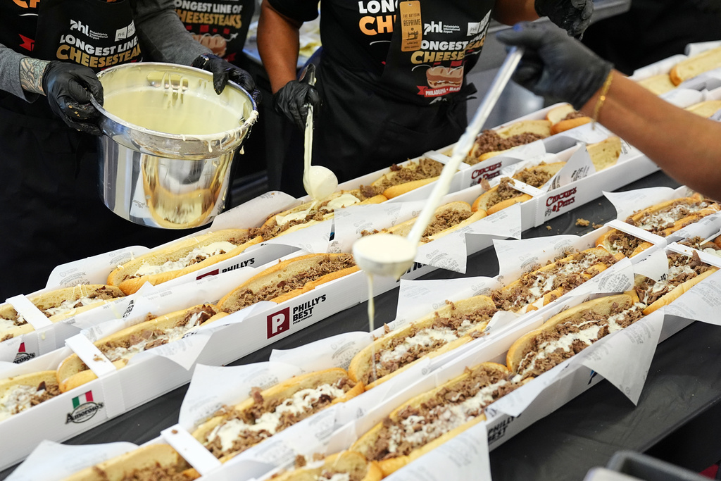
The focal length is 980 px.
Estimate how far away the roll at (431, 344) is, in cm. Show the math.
Edge pixels: (349, 376), (495, 304)
Actual size ≈ 24.6 cm
Size in the image = √((495 - 349)² + (376 - 304)²) = 163 px
Distance = focal length × actual size / size in the image = 980 × 24.6 / 163 = 147.9 cm
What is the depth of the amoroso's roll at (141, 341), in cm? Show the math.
Edge pixels: (57, 378), (216, 308)
Actual size ≈ 26.2 cm
Size in the image = √((216 - 57)² + (378 - 308)²) = 174 px
Distance = focal length × actual size / size in the image = 980 × 26.2 / 174 = 147.6 cm
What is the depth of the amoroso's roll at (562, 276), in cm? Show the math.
Edge pixels: (496, 307), (611, 254)
Actual size ≈ 21.1 cm
Size in the image = √((611 - 496)² + (307 - 254)²) = 127 px
Distance = focal length × actual size / size in the image = 980 × 21.1 / 127 = 162.8 cm
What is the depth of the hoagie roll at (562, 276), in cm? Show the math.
Edge pixels: (496, 306), (612, 254)
Actual size ≈ 21.2 cm
Size in the image = √((612 - 496)² + (306 - 254)²) = 127 px
Distance = focal length × actual size / size in the image = 980 × 21.2 / 127 = 163.6 cm
